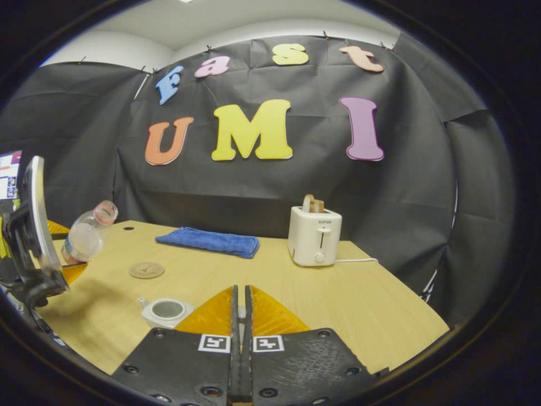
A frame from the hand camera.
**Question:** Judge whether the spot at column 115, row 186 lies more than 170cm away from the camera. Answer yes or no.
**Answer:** No

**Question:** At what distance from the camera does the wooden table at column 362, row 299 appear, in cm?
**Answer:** About 27.6cm

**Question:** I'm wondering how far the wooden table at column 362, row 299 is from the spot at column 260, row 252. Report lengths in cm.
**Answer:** About 35.8cm

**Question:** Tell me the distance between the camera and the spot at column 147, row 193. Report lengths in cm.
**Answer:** About 78.5cm

